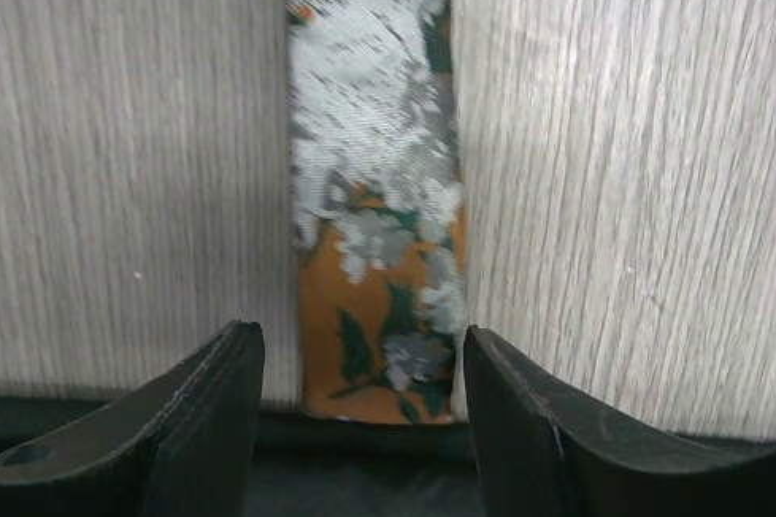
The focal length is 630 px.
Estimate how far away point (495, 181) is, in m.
0.153
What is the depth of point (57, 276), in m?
0.163
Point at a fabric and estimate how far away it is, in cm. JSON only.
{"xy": [372, 127], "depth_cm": 12.1}
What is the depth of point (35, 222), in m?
0.158
